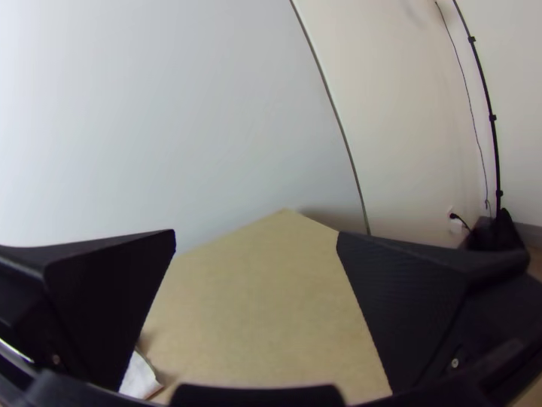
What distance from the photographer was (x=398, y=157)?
2.679 feet

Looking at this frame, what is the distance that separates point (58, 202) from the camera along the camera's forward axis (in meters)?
0.454

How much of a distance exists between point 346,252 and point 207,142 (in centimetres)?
52.9

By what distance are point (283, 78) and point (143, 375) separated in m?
0.687

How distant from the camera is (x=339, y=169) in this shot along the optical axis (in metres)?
0.730

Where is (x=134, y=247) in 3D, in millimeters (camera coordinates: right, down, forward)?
(-44, 15, 75)

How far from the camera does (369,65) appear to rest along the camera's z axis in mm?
714

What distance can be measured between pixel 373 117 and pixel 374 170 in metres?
0.169

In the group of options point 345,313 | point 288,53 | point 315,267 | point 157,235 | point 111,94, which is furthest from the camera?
point 288,53

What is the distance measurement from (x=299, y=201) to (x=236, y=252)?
276 mm

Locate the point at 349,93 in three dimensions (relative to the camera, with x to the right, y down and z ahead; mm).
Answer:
(240, -321, 699)

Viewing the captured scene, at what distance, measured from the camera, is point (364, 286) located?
0.089 m

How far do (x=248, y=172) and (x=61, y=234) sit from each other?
49.8 cm

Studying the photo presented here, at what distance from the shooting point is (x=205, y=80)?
54.7 centimetres

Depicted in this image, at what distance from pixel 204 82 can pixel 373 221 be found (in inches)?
25.96

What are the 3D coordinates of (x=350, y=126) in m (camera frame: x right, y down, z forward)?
(0.238, -0.223, 0.717)

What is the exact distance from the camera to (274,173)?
0.654 m

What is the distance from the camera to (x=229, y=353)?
24.4 centimetres

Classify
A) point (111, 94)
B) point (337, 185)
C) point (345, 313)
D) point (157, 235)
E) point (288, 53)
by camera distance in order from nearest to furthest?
point (157, 235) < point (345, 313) < point (111, 94) < point (288, 53) < point (337, 185)

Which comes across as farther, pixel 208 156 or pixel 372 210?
pixel 372 210

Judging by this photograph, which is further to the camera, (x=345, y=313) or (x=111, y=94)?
(x=111, y=94)

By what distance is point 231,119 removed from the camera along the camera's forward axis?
589 mm
